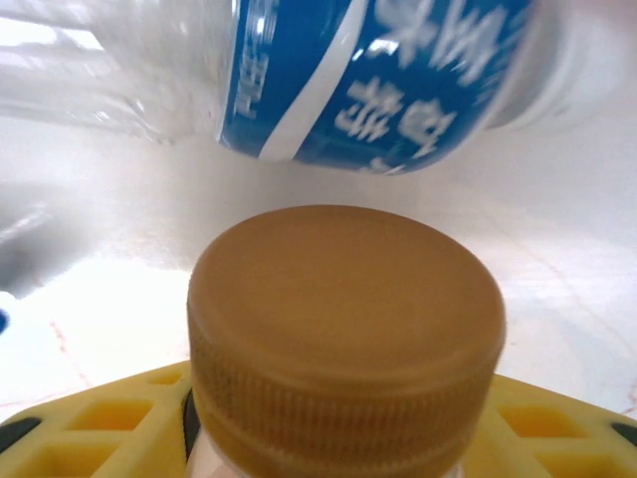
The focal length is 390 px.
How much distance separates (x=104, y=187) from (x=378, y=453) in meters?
0.101

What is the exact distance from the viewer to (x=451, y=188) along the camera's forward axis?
0.422ft

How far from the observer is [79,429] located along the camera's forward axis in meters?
0.062

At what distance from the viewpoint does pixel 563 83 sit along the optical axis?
0.404 feet

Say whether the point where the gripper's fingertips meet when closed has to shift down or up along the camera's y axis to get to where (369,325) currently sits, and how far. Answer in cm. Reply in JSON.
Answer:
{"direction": "up", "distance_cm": 1.9}

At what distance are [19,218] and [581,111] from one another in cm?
17.7

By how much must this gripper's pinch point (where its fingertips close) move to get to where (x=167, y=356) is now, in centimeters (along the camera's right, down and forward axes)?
(-5.2, 0.6, 3.8)

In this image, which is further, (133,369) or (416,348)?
(133,369)

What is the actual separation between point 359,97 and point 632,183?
12.8 cm

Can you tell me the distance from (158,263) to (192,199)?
23 millimetres

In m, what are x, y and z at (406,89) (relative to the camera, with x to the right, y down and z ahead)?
(0.015, -0.025, 0.065)

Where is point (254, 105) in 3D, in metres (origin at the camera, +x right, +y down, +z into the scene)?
(-0.011, -0.023, 0.067)

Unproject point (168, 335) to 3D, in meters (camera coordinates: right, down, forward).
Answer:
(-0.049, 0.032, 0.130)

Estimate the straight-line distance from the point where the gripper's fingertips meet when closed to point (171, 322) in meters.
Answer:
0.060

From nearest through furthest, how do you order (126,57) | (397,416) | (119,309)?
(397,416), (126,57), (119,309)

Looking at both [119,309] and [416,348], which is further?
[119,309]

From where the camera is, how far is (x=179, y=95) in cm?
10.9

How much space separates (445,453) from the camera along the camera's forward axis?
6.5cm

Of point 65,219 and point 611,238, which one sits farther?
point 611,238

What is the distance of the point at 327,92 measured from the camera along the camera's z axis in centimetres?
6.5

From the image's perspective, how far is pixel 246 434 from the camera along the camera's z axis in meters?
0.064

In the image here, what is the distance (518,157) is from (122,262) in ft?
0.430

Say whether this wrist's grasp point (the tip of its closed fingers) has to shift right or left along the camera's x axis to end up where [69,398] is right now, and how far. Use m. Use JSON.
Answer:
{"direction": "left", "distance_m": 0.046}

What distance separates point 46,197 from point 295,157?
0.078m

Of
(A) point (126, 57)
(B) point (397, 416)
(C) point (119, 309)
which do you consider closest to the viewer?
(B) point (397, 416)

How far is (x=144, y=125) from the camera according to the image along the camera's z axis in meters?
0.110

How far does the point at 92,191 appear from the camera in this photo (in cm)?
11.2
